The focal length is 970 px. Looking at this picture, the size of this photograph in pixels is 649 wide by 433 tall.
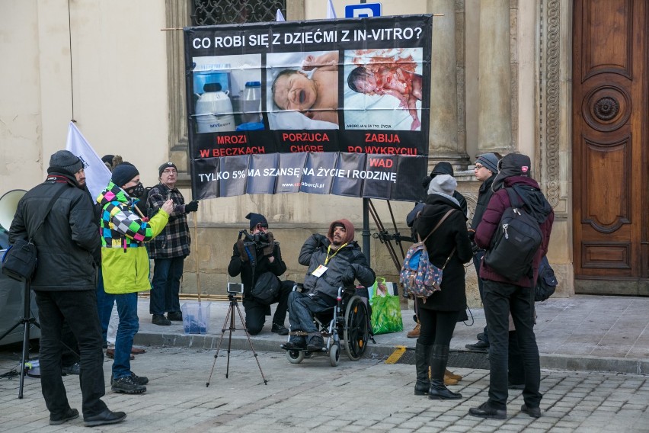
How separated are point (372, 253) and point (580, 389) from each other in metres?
4.97

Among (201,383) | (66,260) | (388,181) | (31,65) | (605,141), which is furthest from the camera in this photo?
(31,65)

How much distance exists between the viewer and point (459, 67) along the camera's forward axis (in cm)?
1221

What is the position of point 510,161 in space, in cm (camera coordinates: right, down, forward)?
(137, -41, 711)

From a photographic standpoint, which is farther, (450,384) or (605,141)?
(605,141)

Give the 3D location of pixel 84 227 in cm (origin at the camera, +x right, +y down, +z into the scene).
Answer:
(-171, 8, 687)

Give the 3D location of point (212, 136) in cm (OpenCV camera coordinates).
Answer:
(-121, -87, 1052)

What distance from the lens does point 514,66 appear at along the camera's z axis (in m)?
11.8

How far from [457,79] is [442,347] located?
5546 millimetres

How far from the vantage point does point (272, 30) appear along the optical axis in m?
10.3

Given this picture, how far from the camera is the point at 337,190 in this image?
1011 cm

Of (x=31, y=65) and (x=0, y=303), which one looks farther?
(x=31, y=65)

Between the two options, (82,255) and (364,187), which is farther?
(364,187)

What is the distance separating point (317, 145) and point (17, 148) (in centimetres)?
662

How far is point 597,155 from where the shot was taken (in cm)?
1191

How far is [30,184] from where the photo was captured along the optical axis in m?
14.9

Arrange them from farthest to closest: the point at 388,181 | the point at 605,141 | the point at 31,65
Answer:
the point at 31,65 → the point at 605,141 → the point at 388,181

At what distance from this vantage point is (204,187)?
10555mm

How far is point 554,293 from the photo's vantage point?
11758mm

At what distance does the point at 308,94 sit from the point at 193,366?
306 centimetres

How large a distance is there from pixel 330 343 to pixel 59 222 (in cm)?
297

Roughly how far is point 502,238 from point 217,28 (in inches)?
190

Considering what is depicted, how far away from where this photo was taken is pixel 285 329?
1035 centimetres
